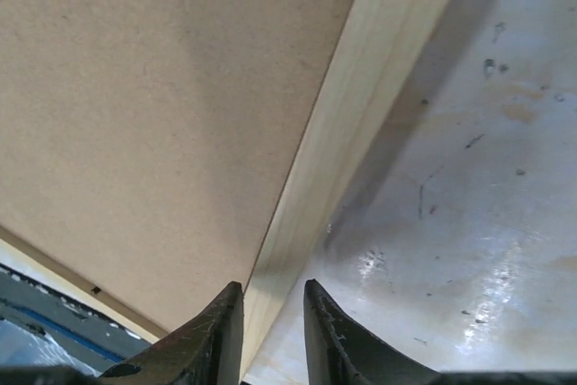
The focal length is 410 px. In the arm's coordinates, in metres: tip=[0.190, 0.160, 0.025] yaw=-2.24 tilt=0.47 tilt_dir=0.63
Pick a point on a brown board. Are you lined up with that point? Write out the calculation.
Brown board: at (104, 118)
Where the gripper would land: (276, 283)
Gap right in the image ≈ -0.072 m
Gap up in the image ≈ 0.046 m
Image right, in the arm's axes = (cos(yaw), sin(yaw)) = (cos(-2.24), sin(-2.24)) = (-0.620, -0.784)
Image up, in the arm's axes = (-sin(yaw), cos(yaw)) = (0.784, -0.620)
Move = gap right · image right + gap up · image up = -0.072 · (-0.620, -0.784) + 0.046 · (0.784, -0.620) = (0.081, 0.028) m
Target = tip + move = (0.190, 0.160) + (0.081, 0.028) = (0.271, 0.188) m
Distance to move = √(0.081² + 0.028²) = 0.086 m
Lined up (within 0.02 m)? 0.086 ≥ 0.02, so no
